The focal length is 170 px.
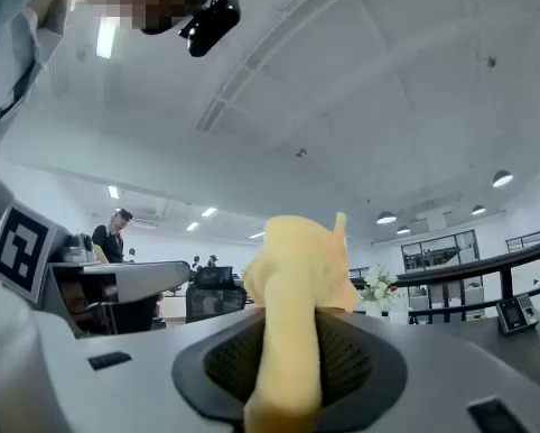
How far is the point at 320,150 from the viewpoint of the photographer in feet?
11.377

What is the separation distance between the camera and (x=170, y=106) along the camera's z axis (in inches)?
92.45

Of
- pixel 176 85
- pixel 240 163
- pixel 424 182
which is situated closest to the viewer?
pixel 176 85

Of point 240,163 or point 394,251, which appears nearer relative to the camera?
point 240,163

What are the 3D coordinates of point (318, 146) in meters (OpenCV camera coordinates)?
(1.012, -1.505, 3.354)

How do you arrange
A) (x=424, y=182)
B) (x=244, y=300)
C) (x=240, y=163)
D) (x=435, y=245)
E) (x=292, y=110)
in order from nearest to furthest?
(x=244, y=300), (x=292, y=110), (x=240, y=163), (x=424, y=182), (x=435, y=245)

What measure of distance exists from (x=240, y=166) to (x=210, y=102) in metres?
1.248

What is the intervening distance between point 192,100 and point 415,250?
839.8cm

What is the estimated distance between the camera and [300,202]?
13.048ft

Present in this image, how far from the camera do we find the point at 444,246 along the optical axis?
176.39 inches

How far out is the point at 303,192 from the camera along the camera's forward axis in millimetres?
4012

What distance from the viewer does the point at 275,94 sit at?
2.333 metres

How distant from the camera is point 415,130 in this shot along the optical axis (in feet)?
8.254

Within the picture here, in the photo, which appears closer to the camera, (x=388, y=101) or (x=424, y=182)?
(x=388, y=101)

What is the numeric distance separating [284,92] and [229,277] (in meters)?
2.647

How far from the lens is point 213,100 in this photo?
7.284ft

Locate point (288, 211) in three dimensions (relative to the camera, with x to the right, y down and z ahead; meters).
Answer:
(0.415, -0.116, 3.792)

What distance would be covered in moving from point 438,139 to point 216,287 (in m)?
4.876

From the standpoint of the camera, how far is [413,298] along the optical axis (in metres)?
5.577

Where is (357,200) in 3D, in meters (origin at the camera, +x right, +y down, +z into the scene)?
(2.965, -0.573, 5.231)

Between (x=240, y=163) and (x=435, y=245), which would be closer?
(x=240, y=163)

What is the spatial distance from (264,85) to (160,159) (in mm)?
1966

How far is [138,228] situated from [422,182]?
10180mm
